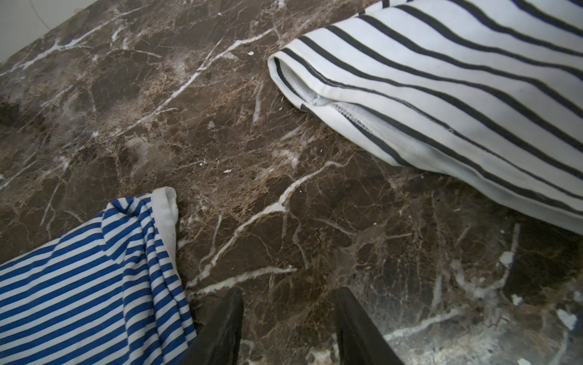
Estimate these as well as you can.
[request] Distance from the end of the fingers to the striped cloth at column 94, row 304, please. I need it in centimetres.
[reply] 16.9
